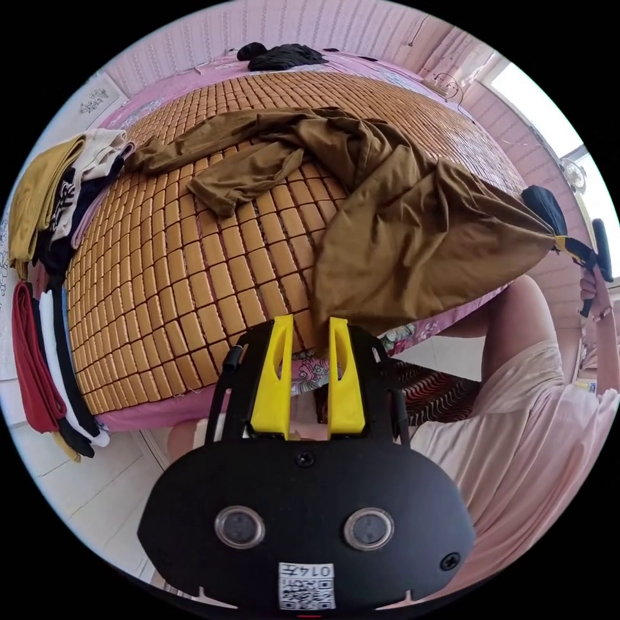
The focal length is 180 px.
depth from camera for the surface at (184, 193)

Approximately 7.3 in

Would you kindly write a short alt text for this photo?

Fisheye view of grippers being used to handle clothing on a bed.

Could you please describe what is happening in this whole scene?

A fisheye view shows a bed covered with a tan tiled mat, with a brown long-sleeved garment spread across it and folded clothes hanging over the left edge. A person in pale pink clothing is beside the bed on the right, where a second gripper is holding part of the brown garment. A black gripper with yellow fingers is in the foreground, and the room has pink walls and a bright window.

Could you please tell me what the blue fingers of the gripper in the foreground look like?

They're actually yellow, narrow and pointing forward.

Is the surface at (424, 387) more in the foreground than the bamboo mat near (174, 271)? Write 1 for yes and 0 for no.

0

